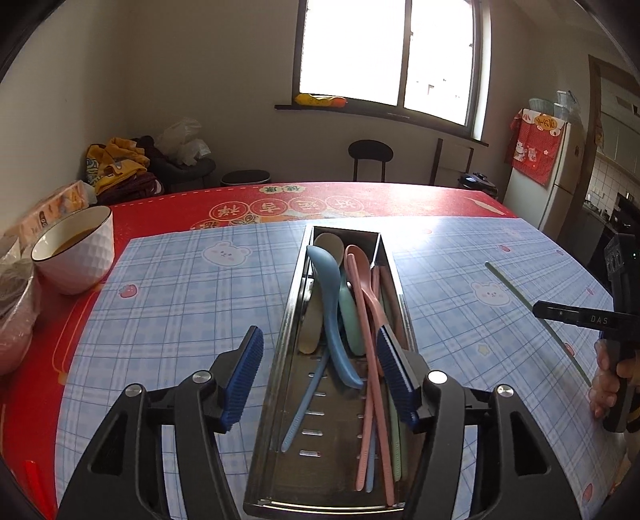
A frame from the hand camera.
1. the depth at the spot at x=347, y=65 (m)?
I'd say 1.057 metres.
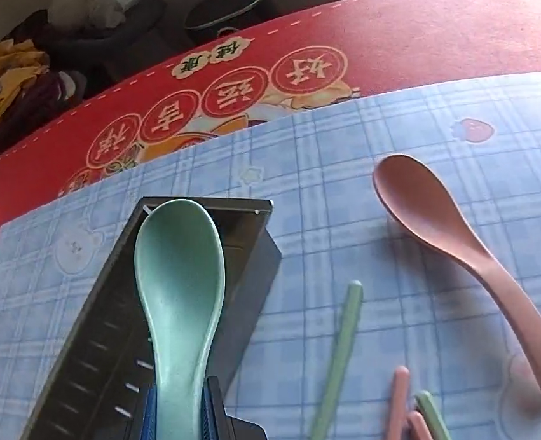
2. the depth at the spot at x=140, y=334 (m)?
I'd say 0.229 metres.
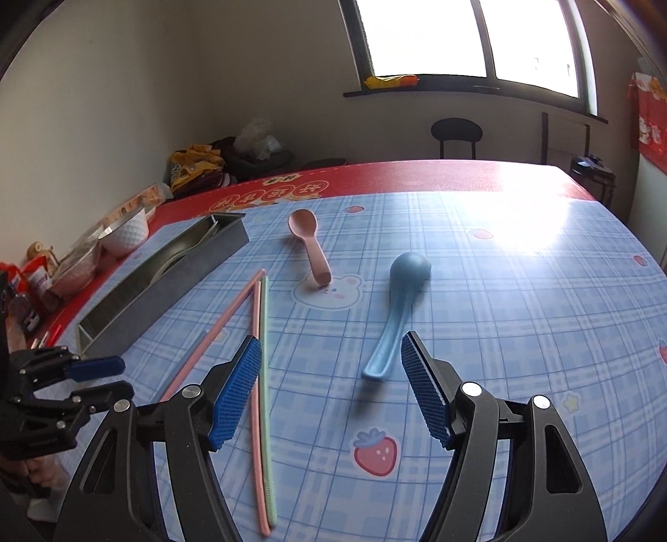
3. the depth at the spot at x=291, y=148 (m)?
I'd say 1.239 metres.
